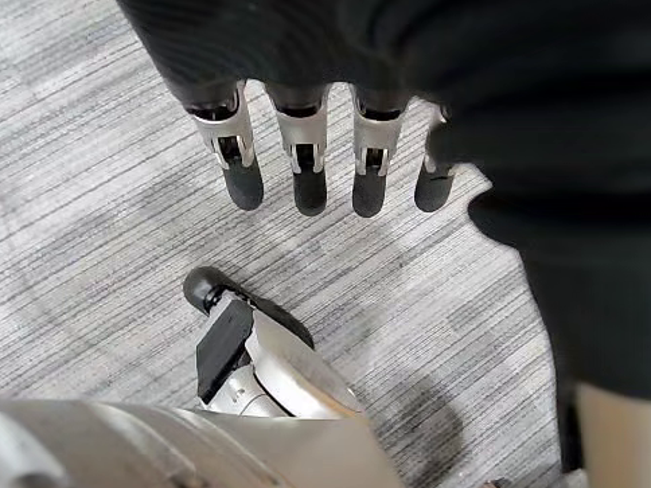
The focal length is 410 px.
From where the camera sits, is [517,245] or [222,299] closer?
[517,245]

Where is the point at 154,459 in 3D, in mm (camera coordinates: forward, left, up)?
(78, 34, -42)

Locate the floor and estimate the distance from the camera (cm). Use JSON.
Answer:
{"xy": [27, 139], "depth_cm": 50.2}

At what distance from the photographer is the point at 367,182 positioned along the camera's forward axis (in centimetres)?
17.9

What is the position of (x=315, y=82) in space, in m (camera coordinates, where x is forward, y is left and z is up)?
(0.091, 0.002, 0.035)

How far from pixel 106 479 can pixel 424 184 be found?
13.8 centimetres

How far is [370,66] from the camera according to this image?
0.08m

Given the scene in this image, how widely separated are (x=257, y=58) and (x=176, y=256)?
1.525ft

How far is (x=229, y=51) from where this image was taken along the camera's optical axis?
0.283ft

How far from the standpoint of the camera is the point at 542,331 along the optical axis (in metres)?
0.59

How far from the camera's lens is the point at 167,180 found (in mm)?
516

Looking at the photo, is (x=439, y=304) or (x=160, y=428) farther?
(x=439, y=304)

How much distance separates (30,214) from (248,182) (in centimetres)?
46.0

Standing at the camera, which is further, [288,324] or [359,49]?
[288,324]

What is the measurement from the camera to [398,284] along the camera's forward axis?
0.56 meters

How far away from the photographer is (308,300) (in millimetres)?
536

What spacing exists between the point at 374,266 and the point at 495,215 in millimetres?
491

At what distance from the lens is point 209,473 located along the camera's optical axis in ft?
0.28
